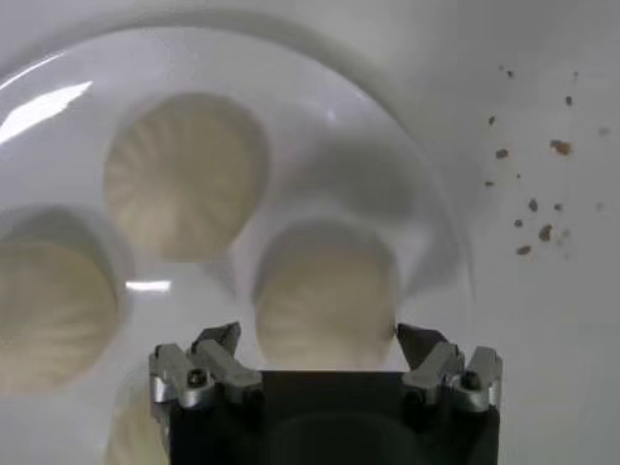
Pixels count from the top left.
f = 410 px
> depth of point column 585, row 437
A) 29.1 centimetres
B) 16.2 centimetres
A) 29.1 centimetres
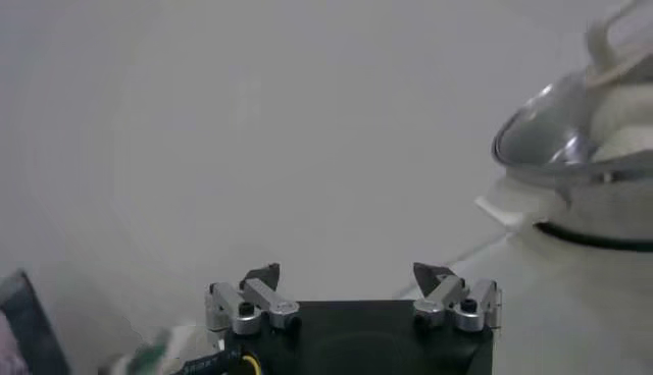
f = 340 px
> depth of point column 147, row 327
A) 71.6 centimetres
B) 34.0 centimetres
A) 71.6 centimetres
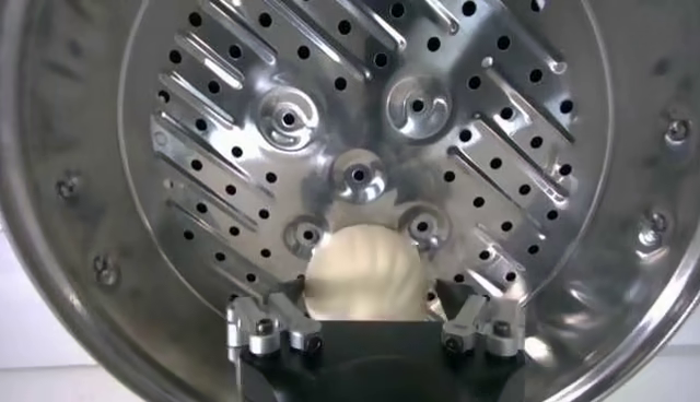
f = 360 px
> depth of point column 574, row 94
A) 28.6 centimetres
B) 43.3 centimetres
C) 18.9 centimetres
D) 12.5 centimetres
C) 18.9 centimetres
